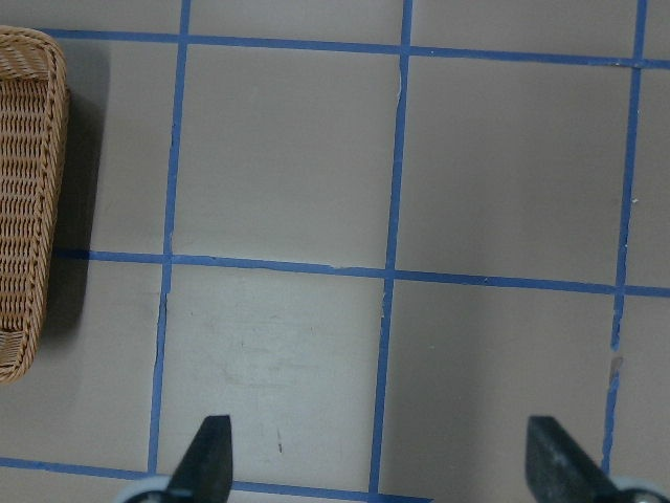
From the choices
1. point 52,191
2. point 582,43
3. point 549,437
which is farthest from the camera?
point 582,43

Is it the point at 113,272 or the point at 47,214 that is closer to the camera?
the point at 47,214

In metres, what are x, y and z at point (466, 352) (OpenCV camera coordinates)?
(0.136, 0.105, 0.514)

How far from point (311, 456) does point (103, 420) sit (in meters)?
0.230

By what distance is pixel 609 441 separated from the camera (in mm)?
508

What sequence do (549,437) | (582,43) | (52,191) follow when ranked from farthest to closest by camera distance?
(582,43) → (52,191) → (549,437)

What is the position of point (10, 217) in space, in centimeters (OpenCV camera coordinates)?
(-35.3, -3.9, 52.4)

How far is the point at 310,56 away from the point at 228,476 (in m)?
0.469

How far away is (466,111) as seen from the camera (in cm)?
51.5

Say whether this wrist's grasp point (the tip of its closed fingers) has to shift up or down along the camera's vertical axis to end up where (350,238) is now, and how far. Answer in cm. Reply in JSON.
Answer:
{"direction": "up", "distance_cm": 7.4}

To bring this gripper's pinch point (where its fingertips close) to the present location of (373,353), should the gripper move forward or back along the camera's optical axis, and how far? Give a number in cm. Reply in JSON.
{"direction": "forward", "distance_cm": 35.8}

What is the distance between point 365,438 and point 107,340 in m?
0.299

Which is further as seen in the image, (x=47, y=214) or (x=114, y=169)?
(x=114, y=169)

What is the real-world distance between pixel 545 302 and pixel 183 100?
0.443 meters

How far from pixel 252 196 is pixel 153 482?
0.328m

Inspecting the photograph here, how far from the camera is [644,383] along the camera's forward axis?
507 mm

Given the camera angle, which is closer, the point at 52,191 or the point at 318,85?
the point at 52,191

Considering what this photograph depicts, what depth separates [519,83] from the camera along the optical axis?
1.683ft

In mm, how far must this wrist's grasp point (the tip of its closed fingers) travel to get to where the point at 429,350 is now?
368

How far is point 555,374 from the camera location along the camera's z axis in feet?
1.675

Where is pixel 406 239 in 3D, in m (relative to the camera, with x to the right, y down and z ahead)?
(0.073, -0.015, 0.517)

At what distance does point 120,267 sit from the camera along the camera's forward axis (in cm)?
52.8

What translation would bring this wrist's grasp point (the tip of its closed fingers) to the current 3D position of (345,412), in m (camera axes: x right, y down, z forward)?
(-0.004, 0.112, 0.359)

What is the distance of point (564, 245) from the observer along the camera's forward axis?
1.675 feet

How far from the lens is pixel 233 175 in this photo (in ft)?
1.720

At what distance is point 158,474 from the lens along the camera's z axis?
0.526 metres

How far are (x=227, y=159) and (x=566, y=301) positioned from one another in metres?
0.390
